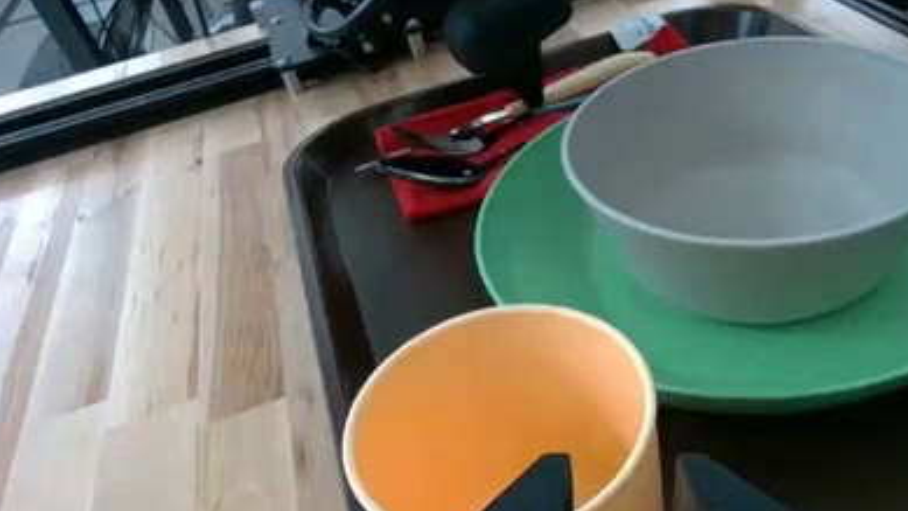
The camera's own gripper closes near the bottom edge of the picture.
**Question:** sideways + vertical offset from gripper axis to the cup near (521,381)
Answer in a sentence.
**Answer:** In the gripper's frame, pointing the fingers straight at the cup near (521,381) calls for a shift of 2.5 cm left and 3.5 cm down.

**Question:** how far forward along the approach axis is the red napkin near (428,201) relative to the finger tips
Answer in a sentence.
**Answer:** In the pointing direction, the distance still to close between the jaws and the red napkin is 36.2 cm.

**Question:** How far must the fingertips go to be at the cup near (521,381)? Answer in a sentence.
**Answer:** The cup near (521,381) lies roughly 14.2 cm from the fingertips.

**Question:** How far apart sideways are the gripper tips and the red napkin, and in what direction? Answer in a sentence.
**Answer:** The left/right displacement of the red napkin relative to the tool tip is 9.4 cm left.

